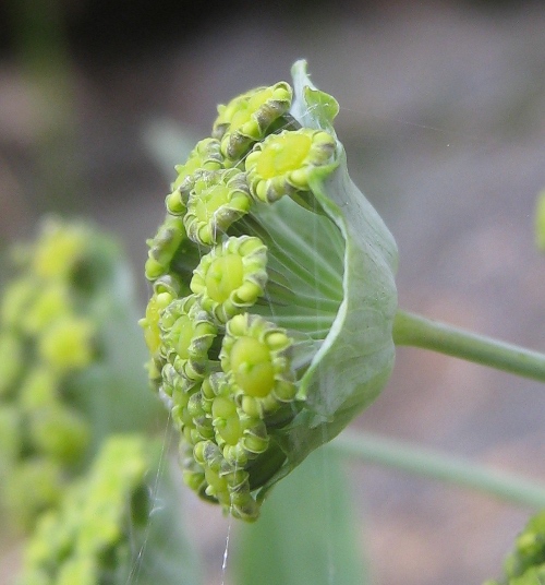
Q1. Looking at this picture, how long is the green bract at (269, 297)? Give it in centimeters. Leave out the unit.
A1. 1.4

